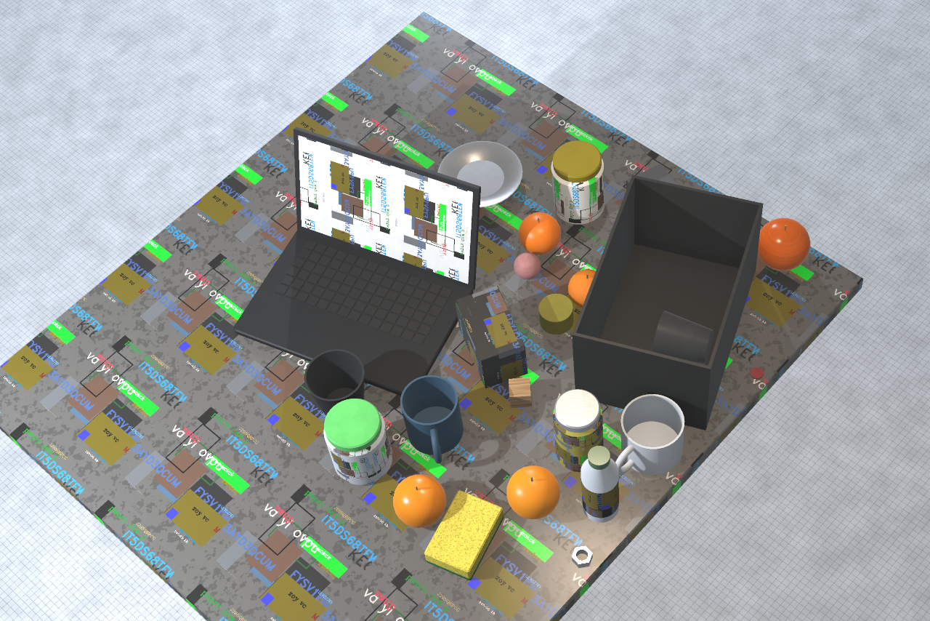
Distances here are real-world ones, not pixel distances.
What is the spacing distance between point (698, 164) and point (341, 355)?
1.292 metres

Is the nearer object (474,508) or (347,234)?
(474,508)

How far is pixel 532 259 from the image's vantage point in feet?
7.859

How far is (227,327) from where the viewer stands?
2425 mm

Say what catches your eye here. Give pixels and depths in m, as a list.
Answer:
- ball [527, 265]: 2.391 m
- cup [334, 378]: 2.319 m

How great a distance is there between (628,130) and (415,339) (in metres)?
1.188

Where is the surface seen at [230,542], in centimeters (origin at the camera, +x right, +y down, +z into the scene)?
(-33.9, 33.5, 221.1)

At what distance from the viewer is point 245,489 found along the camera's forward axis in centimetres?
225.8

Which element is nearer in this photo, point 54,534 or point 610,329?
point 610,329

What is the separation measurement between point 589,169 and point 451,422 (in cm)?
47.0

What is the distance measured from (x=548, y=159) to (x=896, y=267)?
93.6 cm

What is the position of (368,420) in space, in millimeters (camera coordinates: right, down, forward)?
(-137, 156, 2174)

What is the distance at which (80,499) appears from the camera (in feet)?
7.464

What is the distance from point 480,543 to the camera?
2.142 metres

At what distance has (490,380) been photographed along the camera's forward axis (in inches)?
90.73

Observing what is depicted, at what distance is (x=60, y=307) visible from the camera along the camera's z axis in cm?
324.4

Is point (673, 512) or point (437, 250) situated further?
point (673, 512)

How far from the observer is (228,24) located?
367.6cm
